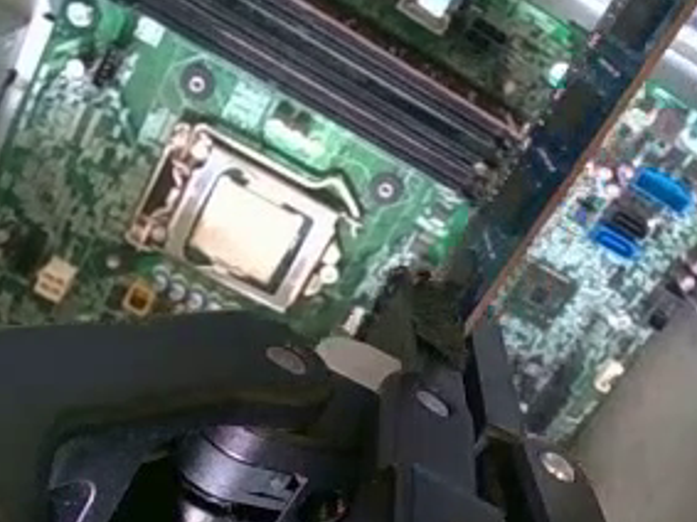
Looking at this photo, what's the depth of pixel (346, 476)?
11.1 centimeters.
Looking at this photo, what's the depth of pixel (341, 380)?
12.2 centimeters.
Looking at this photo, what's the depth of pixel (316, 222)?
36.4 centimeters.
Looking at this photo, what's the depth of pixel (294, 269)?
37.0 centimeters.
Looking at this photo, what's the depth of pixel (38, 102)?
35.7 centimeters.
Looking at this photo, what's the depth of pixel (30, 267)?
37.9 centimeters.
